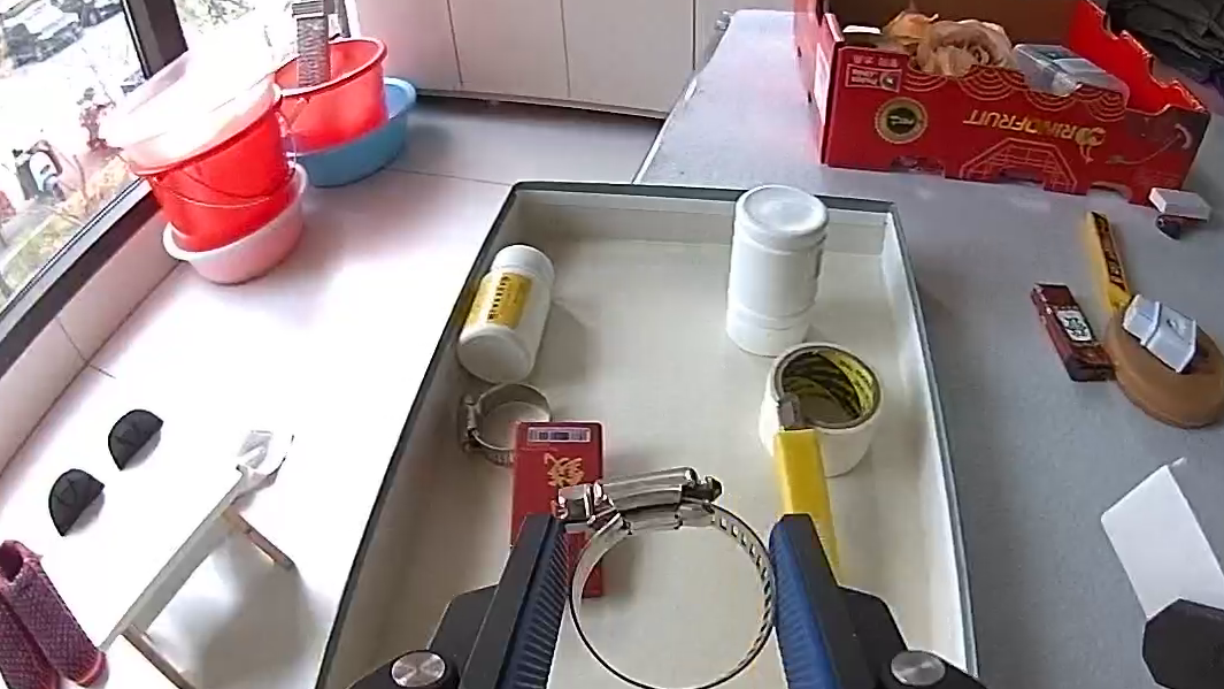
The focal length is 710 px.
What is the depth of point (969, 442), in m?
0.294
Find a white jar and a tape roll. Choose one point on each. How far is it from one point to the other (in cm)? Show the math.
White jar: pixel (782, 224), depth ≈ 27.9 cm
Tape roll: pixel (832, 385), depth ≈ 29.8 cm
Gap across the image ≈ 7.0 cm
Depth gap = 29.8 - 27.9 = 1.9 cm
Total distance = sqrt(gap across the image^2 + depth gap^2) = sqrt(7.0^2 + 1.9^2) = 7.3 cm
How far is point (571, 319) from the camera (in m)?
0.341
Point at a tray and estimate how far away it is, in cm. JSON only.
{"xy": [640, 354], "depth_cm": 32.5}
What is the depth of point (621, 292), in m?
0.353
